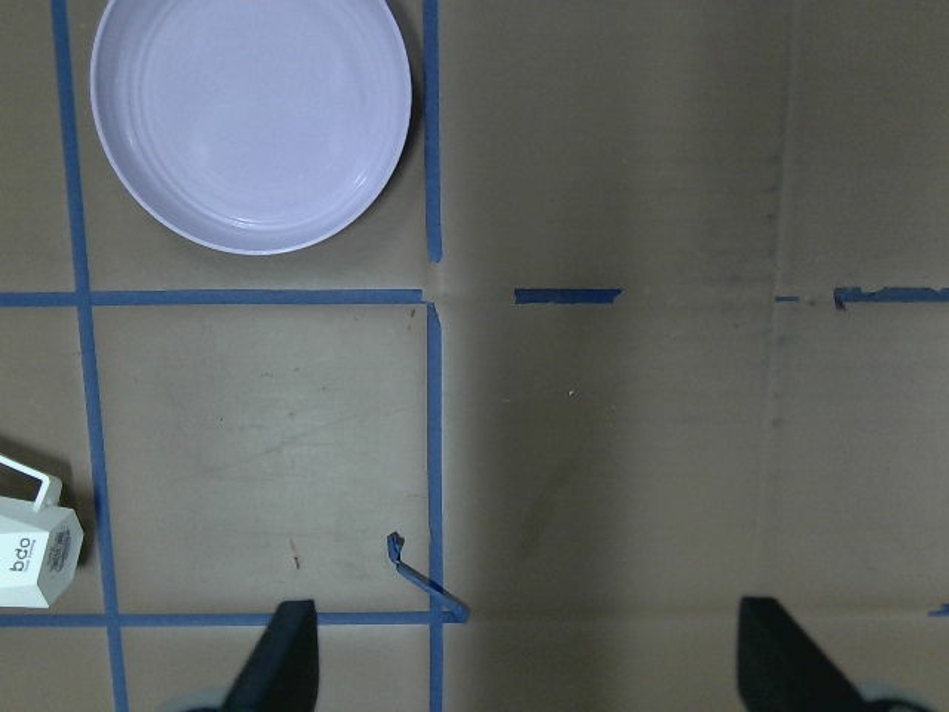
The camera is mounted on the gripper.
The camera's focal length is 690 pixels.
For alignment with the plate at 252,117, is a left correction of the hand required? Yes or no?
yes

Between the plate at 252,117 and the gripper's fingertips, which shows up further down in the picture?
In the picture, the gripper's fingertips appear further down.

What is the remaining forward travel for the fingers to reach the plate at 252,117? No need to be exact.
The plate at 252,117 is 31 centimeters ahead.

